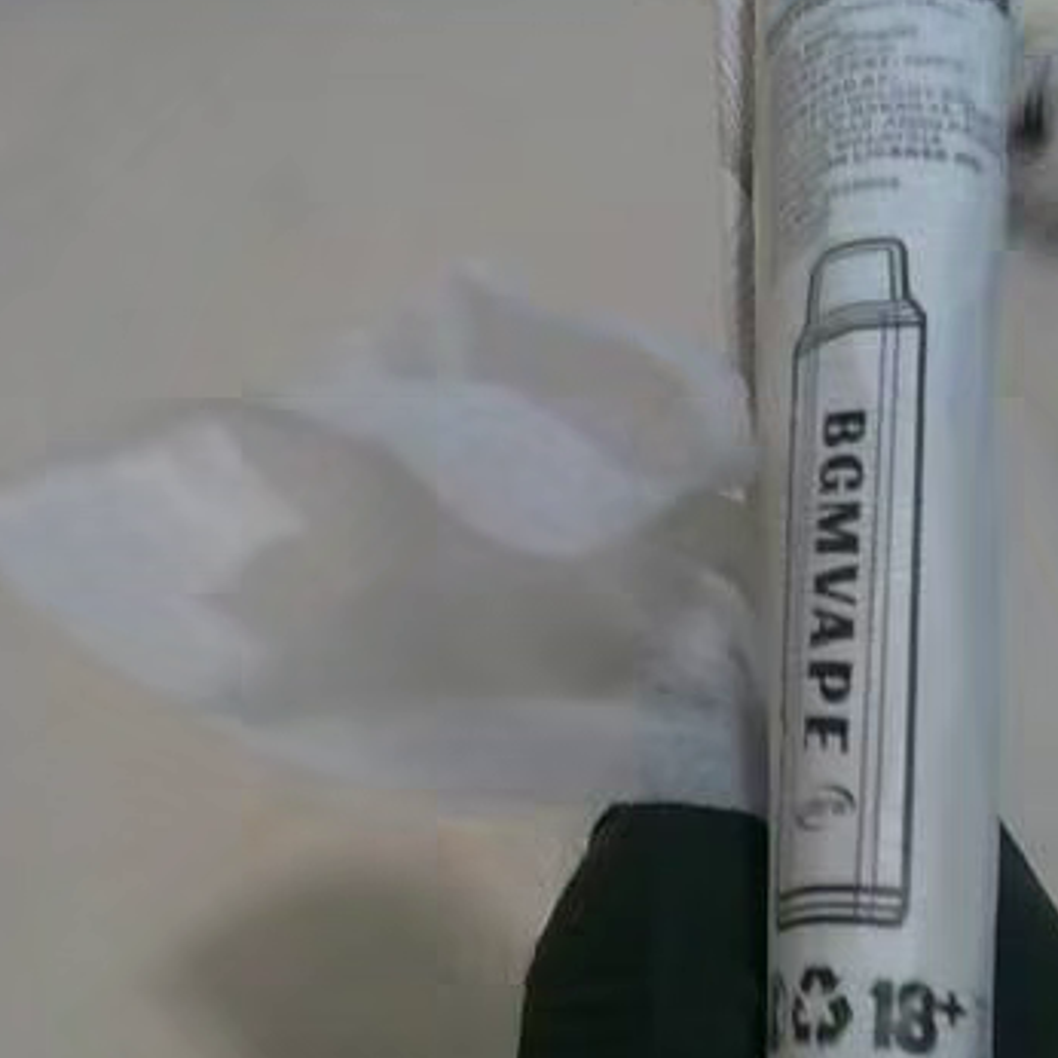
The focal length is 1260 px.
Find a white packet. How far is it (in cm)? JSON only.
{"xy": [885, 362], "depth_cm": 7.8}
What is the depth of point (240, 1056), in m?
0.194
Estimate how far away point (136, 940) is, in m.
0.210
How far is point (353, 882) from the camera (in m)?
0.218
